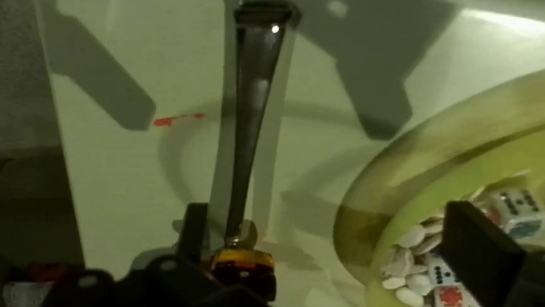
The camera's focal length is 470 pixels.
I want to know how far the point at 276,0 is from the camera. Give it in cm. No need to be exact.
14cm.
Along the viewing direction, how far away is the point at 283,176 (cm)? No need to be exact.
20cm.
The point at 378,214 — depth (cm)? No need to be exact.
22cm.
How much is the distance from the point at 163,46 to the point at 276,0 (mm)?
40mm.
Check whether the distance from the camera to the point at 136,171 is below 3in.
No.
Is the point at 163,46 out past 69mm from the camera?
Yes.
